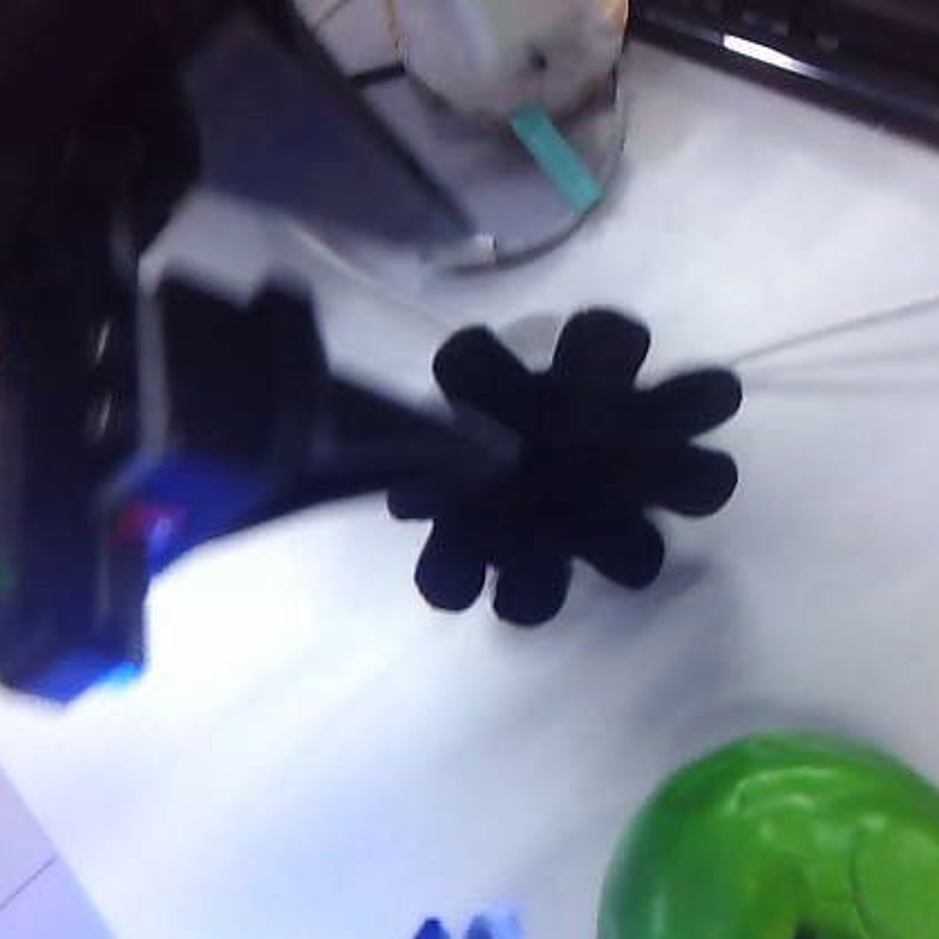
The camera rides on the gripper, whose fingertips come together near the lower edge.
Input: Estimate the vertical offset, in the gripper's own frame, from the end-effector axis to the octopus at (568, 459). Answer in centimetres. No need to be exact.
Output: 3 centimetres down
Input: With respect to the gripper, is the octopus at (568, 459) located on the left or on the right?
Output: right
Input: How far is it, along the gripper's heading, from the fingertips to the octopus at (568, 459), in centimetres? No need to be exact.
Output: 16 centimetres
